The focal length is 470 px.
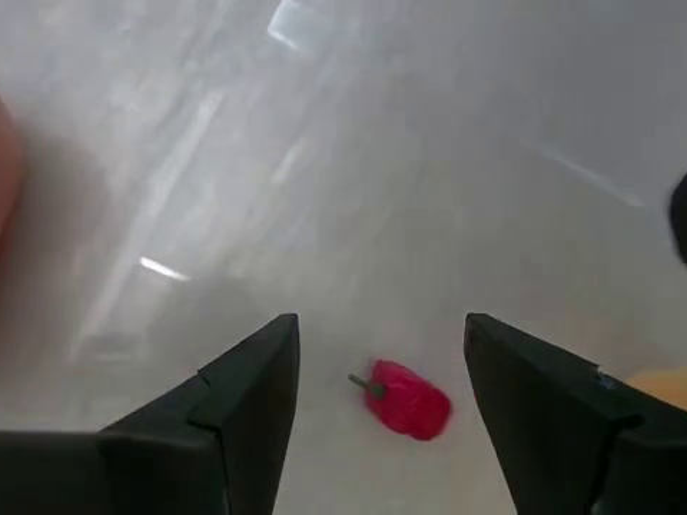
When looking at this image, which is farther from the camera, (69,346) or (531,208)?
(531,208)

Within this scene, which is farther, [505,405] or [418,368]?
[418,368]

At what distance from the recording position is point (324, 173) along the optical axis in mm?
189

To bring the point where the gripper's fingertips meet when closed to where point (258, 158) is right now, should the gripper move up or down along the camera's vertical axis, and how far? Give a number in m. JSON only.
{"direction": "up", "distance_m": 0.059}

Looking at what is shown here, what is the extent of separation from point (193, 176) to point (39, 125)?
0.055m

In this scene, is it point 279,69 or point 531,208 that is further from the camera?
point 531,208

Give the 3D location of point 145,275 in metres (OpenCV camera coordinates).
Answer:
(-0.071, 0.006, 0.165)

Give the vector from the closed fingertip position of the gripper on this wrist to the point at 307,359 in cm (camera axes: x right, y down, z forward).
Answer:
(-2.3, 1.9, 6.9)

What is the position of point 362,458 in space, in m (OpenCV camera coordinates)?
(0.007, 0.079, 0.180)

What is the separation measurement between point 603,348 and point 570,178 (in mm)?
82

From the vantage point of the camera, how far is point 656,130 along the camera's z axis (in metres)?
0.243

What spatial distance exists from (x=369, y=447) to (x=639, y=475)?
0.458 feet

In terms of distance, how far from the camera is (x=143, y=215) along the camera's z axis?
0.549ft

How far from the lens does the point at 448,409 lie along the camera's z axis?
174 mm

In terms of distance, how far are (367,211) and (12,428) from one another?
14.7 centimetres

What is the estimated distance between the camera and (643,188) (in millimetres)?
236

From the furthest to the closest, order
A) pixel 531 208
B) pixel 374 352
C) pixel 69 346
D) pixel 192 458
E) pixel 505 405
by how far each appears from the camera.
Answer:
pixel 531 208 → pixel 374 352 → pixel 69 346 → pixel 505 405 → pixel 192 458

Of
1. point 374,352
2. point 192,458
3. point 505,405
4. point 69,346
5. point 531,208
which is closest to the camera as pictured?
point 192,458

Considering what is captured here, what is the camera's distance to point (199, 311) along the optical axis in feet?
0.555

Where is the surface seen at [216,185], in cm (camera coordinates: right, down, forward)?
(-4.8, -2.7, 17.6)

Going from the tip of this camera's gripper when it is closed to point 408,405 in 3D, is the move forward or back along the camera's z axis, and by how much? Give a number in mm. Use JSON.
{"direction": "forward", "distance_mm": 57}

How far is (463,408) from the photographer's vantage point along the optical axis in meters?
0.194

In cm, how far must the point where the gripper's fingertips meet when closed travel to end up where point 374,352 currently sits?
7.9

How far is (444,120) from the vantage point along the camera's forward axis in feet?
0.679

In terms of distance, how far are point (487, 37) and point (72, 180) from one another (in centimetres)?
18.9

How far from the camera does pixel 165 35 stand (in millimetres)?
177

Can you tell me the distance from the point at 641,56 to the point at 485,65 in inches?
3.87
